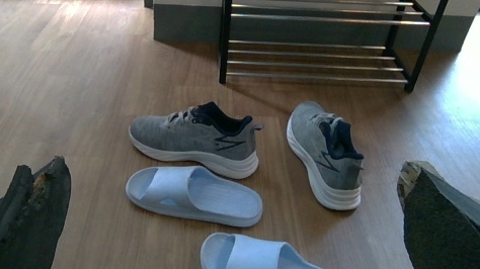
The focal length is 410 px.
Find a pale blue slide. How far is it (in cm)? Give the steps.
Position in the image: (188, 192)
Endpoints: (127, 182), (261, 203)
Size in pixels = √((261 − 127)² + (203 − 182)²) = 136 px
True size ≈ 24.1 cm
Distance from the camera = focal length × true size ÷ size in pixels = 410 × 24.1 ÷ 136 = 72.7 cm
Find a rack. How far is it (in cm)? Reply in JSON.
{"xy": [357, 63], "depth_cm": 117.3}
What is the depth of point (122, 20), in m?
1.393
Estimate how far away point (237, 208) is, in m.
0.695
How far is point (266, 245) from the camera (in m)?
0.593
